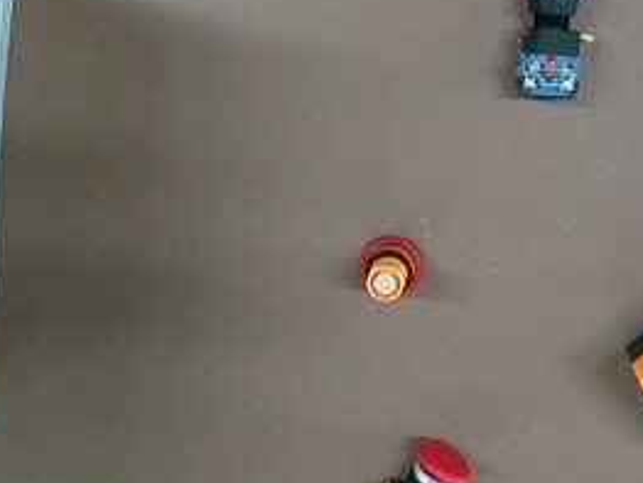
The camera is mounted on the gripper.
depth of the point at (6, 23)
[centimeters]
59.3 centimeters
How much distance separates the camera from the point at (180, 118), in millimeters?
592 millimeters
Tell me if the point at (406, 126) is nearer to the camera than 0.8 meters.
Yes
